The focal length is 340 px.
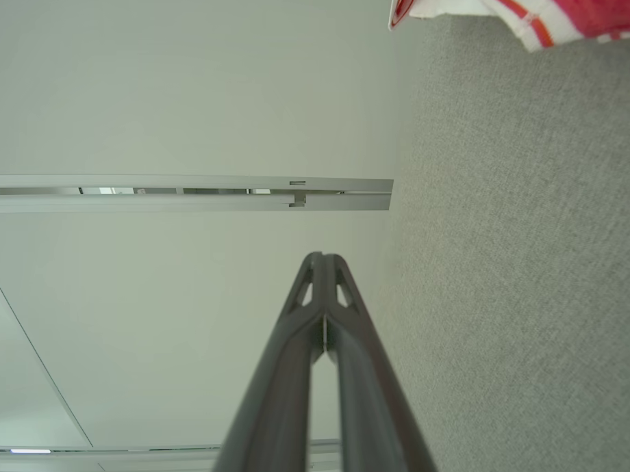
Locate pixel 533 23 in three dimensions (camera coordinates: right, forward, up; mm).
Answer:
(75, 114, 73)

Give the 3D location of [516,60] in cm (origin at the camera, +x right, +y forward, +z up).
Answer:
(11.1, 18.4, 9.7)

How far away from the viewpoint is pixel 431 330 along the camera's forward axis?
0.967 ft

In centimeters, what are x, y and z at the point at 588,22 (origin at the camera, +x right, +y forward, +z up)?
(8.4, 10.0, 6.5)

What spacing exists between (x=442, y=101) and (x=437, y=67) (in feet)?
0.126

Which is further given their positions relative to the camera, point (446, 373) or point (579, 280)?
point (446, 373)

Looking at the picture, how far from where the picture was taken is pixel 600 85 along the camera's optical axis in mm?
135

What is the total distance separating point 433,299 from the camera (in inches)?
11.47

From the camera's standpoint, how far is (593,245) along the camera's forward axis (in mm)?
141

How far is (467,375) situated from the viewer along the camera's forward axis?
0.237 metres

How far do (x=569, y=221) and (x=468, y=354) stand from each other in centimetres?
12.2

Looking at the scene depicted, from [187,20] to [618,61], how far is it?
21.04 inches

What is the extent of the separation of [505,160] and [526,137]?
0.019m

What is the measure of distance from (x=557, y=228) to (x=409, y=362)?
236 millimetres

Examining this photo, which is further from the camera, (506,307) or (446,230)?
(446,230)

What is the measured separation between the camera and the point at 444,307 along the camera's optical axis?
0.270m

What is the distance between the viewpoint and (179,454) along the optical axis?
3.144ft

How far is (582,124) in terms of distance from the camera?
0.144 m

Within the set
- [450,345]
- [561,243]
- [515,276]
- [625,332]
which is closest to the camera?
[625,332]

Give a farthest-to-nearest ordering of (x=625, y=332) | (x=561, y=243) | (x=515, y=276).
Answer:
(x=515, y=276) → (x=561, y=243) → (x=625, y=332)

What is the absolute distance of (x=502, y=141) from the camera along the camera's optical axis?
198 mm

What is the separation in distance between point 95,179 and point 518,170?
0.645 m
